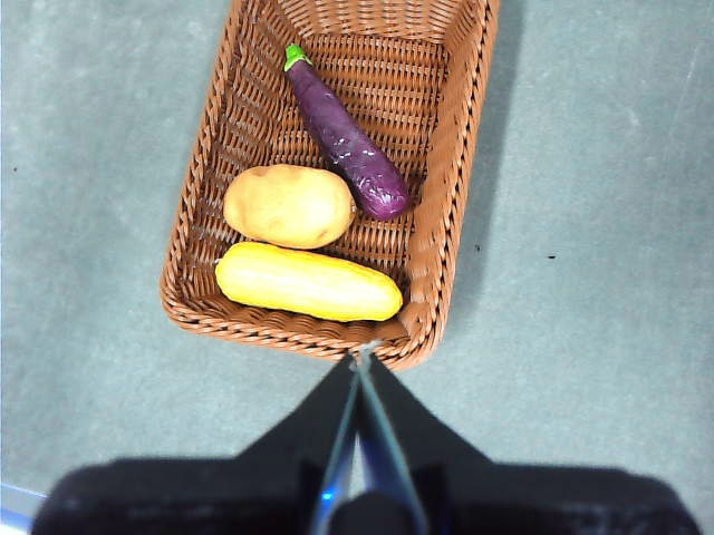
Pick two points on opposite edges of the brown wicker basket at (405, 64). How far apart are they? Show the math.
Real size ≈ 18.7 cm
Edge pixels: (198, 142), (467, 188)
Size in pixels = √((467 - 198)² + (188 - 142)²) = 273 px
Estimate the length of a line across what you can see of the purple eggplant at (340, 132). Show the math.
Real size ≈ 3.0 cm
Edge pixels: (320, 147), (355, 122)
Size in pixels = √((355 - 320)² + (147 - 122)²) = 43 px
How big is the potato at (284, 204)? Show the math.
Real size ≈ 9.1 cm
Edge pixels: (224, 196), (353, 215)
Size in pixels = √((353 - 224)² + (215 - 196)²) = 130 px
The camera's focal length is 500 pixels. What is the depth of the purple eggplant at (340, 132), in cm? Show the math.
Depth = focal length × real size / size in pixels = 500 × 3.0 / 43 = 34.9 cm
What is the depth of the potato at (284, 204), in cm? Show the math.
Depth = focal length × real size / size in pixels = 500 × 9.1 / 130 = 35.0 cm
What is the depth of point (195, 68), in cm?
44.0
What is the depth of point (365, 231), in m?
0.38
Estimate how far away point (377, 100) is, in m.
0.41
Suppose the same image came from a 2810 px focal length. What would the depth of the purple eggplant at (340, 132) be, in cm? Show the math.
Depth = focal length × real size / size in pixels = 2810 × 3.0 / 43 = 196.0 cm
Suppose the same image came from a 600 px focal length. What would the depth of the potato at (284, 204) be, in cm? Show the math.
Depth = focal length × real size / size in pixels = 600 × 9.1 / 130 = 42.0 cm
